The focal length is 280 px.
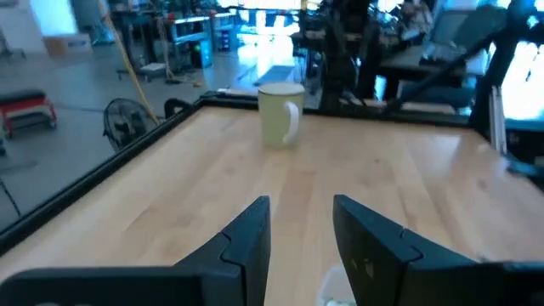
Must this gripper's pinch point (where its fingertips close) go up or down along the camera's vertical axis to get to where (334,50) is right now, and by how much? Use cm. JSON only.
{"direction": "up", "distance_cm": 21.8}

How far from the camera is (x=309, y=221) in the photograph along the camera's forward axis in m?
0.387

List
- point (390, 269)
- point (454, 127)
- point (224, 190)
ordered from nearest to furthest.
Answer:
point (390, 269)
point (224, 190)
point (454, 127)

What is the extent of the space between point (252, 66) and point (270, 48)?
0.533m

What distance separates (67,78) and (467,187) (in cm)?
573.7

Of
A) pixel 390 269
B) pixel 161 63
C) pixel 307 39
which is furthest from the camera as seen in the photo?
pixel 161 63

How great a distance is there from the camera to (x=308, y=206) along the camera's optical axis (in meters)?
0.416

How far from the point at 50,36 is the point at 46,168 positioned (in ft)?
14.518

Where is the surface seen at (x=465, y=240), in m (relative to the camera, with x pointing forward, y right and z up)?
(0.357, 0.250, -0.111)

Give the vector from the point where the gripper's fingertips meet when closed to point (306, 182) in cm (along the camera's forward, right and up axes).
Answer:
(36.4, 4.5, -2.6)

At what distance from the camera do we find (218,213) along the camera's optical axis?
0.399 meters

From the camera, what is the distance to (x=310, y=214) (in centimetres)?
40.0

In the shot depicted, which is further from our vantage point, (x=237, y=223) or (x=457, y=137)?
(x=457, y=137)

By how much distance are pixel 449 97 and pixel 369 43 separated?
2.389 feet

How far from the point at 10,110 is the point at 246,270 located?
3.729m

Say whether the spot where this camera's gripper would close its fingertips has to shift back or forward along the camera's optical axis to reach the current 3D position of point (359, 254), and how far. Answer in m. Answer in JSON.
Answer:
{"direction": "back", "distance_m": 0.029}

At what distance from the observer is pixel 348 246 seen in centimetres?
9.0

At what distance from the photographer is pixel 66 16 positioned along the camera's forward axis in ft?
16.883

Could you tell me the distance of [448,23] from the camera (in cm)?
238.0

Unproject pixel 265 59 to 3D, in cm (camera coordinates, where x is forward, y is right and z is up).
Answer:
(461.2, -14.5, 162.8)

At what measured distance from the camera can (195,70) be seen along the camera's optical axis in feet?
14.989

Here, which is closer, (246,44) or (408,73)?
(408,73)

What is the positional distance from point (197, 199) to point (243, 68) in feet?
14.369

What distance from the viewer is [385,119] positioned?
0.727 metres

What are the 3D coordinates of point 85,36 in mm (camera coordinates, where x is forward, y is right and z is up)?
(5390, -3740, 2377)

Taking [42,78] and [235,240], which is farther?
[42,78]

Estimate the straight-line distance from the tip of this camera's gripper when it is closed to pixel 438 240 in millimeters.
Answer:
333
